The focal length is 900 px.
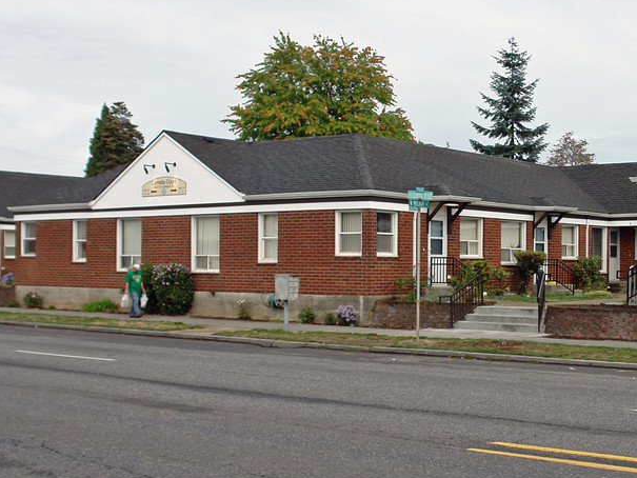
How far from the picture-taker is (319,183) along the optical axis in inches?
1044

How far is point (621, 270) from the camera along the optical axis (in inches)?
1324

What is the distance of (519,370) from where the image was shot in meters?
15.8

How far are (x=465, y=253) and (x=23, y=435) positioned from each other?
778 inches

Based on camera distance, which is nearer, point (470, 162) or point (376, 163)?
point (376, 163)

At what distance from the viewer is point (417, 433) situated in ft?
31.0

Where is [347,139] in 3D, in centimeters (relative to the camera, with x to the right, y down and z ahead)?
(99, -320, 2946)

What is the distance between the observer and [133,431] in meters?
10.0

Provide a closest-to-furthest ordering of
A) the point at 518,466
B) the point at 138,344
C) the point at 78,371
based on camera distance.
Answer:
the point at 518,466, the point at 78,371, the point at 138,344

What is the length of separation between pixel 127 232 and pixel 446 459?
82.2 feet

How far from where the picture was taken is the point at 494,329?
22.8 metres

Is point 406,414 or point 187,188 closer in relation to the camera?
point 406,414

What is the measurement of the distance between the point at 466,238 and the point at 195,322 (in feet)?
28.1

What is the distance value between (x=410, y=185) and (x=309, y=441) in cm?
1814

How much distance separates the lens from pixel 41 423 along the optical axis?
34.9 ft

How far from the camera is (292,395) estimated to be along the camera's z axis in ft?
41.1

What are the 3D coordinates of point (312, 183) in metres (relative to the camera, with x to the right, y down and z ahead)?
(-0.13, -1.60, 26.73)

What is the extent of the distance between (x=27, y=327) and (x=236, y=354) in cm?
1084

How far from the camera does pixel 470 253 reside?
1113 inches

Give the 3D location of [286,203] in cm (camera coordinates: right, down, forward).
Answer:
(-85, -102, 2684)

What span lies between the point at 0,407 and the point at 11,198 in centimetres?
3574

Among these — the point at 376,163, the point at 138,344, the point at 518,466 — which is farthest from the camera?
the point at 376,163

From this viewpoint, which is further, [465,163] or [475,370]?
[465,163]
